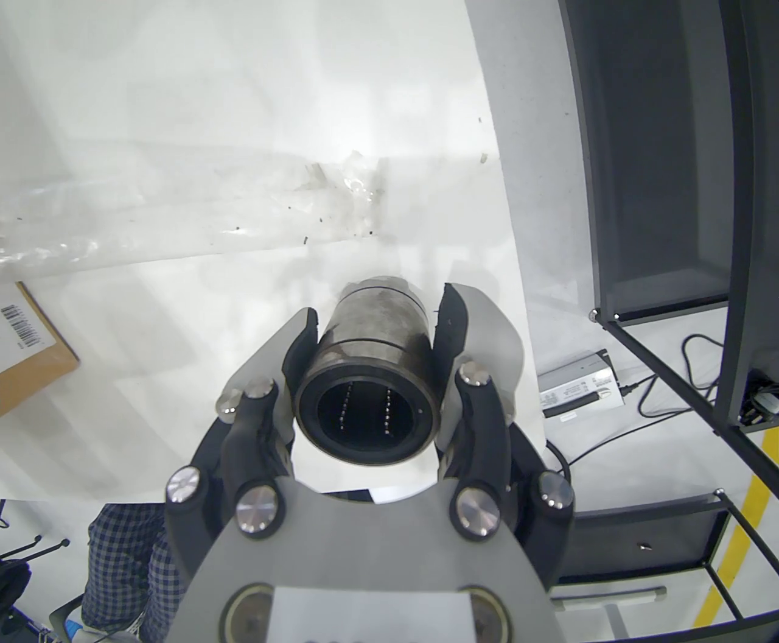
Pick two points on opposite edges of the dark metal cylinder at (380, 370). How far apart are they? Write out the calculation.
Physical size ≈ 4.2 cm
Edge pixels: (301, 383), (431, 363)
Apparent size = √((431 − 301)² + (383 − 363)²) = 132 px
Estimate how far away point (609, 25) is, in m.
0.472
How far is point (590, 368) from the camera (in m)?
0.752
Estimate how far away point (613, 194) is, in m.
0.593
